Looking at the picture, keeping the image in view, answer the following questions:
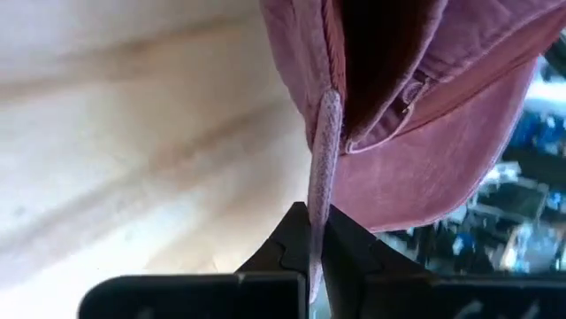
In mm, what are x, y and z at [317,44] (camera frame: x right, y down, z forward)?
(9, -32, 78)

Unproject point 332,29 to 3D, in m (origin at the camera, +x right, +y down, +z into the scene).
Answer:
(0.012, -0.035, 0.076)

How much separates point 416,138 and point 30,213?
16.4 cm

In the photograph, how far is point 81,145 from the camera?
95 mm

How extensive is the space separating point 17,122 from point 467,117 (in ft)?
0.610

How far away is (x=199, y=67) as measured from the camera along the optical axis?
0.119 meters

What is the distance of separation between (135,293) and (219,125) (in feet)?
0.343

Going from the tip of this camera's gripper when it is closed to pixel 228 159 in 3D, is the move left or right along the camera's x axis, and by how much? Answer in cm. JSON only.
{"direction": "left", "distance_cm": 3.8}

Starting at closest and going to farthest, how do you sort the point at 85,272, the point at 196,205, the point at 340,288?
the point at 340,288
the point at 85,272
the point at 196,205

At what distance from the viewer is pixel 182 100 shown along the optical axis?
117mm

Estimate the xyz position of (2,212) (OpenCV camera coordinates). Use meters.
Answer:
(-0.085, 0.015, 0.085)

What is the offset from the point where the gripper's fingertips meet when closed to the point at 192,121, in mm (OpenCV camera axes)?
(-50, -36, 14)

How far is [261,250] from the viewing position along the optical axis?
69 mm

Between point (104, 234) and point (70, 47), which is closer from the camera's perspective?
point (70, 47)

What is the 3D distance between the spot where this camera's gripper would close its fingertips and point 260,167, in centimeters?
6.0

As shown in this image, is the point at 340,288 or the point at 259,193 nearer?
the point at 340,288

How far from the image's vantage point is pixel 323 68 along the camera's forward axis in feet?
0.258

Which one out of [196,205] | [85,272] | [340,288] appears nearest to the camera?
[340,288]

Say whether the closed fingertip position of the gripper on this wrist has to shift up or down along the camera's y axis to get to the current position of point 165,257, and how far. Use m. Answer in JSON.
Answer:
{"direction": "down", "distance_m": 0.025}

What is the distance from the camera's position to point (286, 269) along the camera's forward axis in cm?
6.0

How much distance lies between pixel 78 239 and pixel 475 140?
18.9cm

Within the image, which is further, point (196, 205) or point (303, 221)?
point (196, 205)

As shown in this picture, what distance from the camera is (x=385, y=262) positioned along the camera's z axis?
63mm

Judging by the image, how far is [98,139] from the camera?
0.099 metres

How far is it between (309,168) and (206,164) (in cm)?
8.2

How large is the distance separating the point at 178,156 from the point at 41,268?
60mm

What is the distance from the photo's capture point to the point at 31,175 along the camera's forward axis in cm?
8.8
